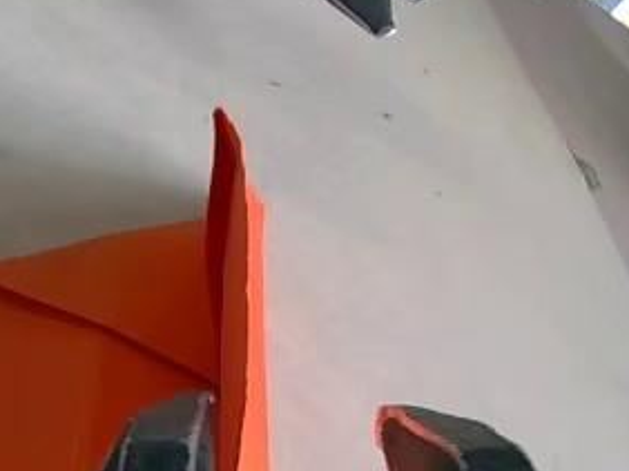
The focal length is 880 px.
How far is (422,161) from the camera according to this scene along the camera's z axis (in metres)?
0.333

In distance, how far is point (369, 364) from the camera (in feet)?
0.729

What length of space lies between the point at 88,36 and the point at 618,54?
536mm

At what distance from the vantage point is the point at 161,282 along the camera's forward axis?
0.188m

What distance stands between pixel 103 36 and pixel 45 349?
12.2 cm

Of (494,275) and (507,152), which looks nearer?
(494,275)

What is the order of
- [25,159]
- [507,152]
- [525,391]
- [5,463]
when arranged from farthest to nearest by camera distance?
[507,152]
[525,391]
[25,159]
[5,463]

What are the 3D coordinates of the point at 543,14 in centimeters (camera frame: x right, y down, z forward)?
(15.4, -14.8, 62.4)

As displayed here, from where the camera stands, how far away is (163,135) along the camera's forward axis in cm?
23.6

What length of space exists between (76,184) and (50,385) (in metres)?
0.060

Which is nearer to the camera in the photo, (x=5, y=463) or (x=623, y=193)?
(x=5, y=463)

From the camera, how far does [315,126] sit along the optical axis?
29.6 centimetres

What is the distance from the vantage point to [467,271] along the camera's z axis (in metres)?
0.292

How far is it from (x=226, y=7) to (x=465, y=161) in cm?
11.2

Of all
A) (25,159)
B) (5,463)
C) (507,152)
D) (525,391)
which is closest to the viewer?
(5,463)

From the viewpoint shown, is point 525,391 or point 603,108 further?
point 603,108

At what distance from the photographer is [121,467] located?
0.074m

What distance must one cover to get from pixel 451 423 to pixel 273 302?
0.415 feet

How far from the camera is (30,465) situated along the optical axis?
0.141m

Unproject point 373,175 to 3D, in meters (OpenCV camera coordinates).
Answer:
(0.019, -0.019, 0.298)

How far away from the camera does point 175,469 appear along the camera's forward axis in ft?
0.243

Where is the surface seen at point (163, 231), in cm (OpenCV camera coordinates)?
(-3.5, -0.1, 20.2)

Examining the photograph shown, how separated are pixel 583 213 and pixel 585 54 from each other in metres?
0.251
